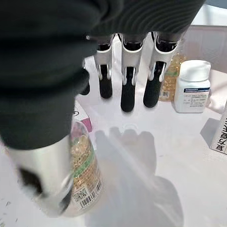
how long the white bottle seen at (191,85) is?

approx. 7.4 centimetres

